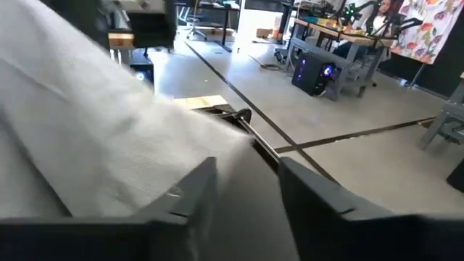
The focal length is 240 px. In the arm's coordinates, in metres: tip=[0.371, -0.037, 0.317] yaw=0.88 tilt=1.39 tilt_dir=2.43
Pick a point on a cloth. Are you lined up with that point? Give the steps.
Cloth: pixel (95, 138)
Where the gripper would land if lowered vertically: below the image
Error right in the image ≈ -0.090 m
Error up in the image ≈ 0.032 m
Image right, in the arm's axes = (cos(yaw), sin(yaw)) = (cos(0.88), sin(0.88)) = (0.637, 0.771)
Image up, in the arm's axes = (-sin(yaw), cos(yaw)) = (-0.771, 0.637)
Move = error right · image right + error up · image up = -0.090 · (0.637, 0.771) + 0.032 · (-0.771, 0.637) = (-0.082, -0.049) m
Goal = tip + move = (0.371, -0.037) + (-0.082, -0.049) = (0.289, -0.086) m
Distance to move = √((-0.082)² + (-0.049)²) = 0.096 m
Lined up (within 0.02 m)? 0.096 ≥ 0.02, so no
